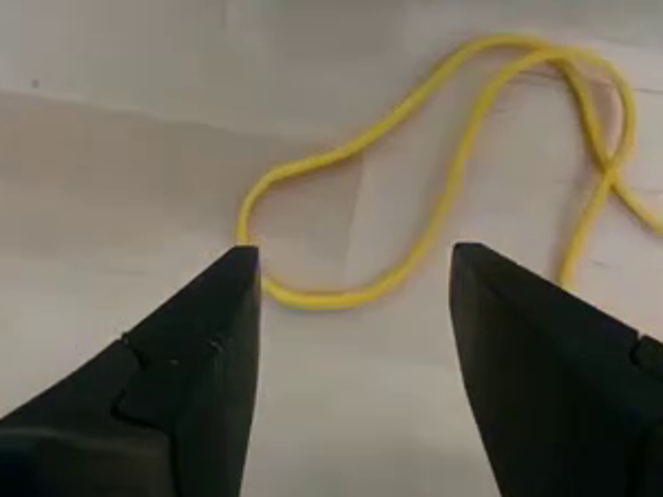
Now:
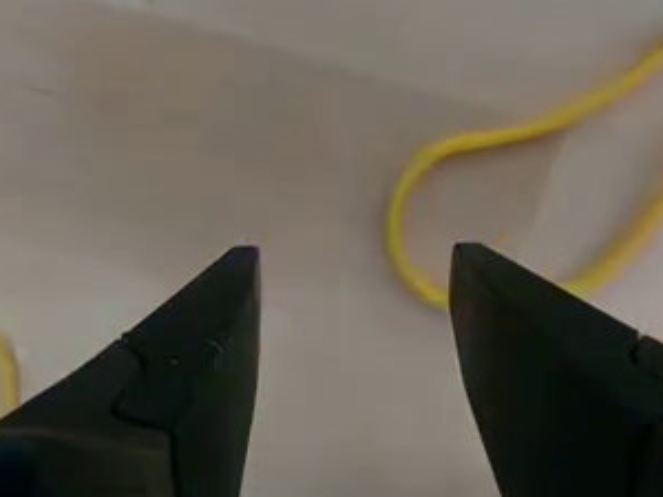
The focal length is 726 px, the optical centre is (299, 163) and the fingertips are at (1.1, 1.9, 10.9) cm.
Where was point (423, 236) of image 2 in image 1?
[273, 248]
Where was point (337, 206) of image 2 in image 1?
[200, 231]
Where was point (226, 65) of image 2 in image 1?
[101, 129]
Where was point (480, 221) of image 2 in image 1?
[316, 231]
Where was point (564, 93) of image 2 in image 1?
[359, 122]
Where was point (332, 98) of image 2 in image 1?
[184, 146]
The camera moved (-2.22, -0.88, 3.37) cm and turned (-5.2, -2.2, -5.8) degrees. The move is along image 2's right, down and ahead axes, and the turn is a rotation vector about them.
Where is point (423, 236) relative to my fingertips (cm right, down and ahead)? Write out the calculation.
Same point in image 1: (273, 248)
Lens distortion: small
With the camera's turn undone = (273, 248) rotated by (5.2, 2.2, 5.8) degrees = (296, 180)
Parallax in x = 296 - 423 = -127 px
Pixels from centre = 296 - 299 = -3 px
Depth = (focal length * move right - pixels from centre * move ahead) / parallax = (726 * (-2.22) - (-3) * 3.37) / (-127) = (-1611.72 - (-10.11)) / (-127) = -1601.61 / (-127) = 12.6 cm
Right of the camera = (x - centre x) * depth / focal length = (423 - 299) * 12.6 / 726 = 2.2 cm
Down from the camera = (y - centre y) * depth / focal length = (236 - 163) * 12.6 / 726 = 1.3 cm
From the fingertips = (right, down, depth) - fingertips = (2.2, 1.3, 12.6) - (1.1, 1.9, 10.9) = (1.1, -0.6, 1.7) cm
Between the fingers? no
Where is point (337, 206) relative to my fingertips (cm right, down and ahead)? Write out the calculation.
Same point in image 1: (200, 231)
Lens distortion: small
With the camera's turn undone = (200, 231) rotated by (5.2, 2.2, 5.8) degrees = (226, 156)
Parallax in x = 226 - 337 = -111 px
Pixels from centre = 226 - 299 = -73 px
Depth = (focal length * move right - pixels from centre * move ahead) / parallax = (726 * (-2.22) - (-73) * 3.37) / (-111) = (-1611.72 - (-246.01)) / (-111) = -1365.71 / (-111) = 12.3 cm
Right of the camera = (x - centre x) * depth / focal length = (337 - 299) * 12.3 / 726 = 0.6 cm
Down from the camera = (y - centre y) * depth / focal length = (206 - 163) * 12.3 / 726 = 0.7 cm
From the fingertips = (right, down, depth) - fingertips = (0.6, 0.7, 12.3) - (1.1, 1.9, 10.9) = (-0.5, -1.2, 1.4) cm
Between the fingers? no
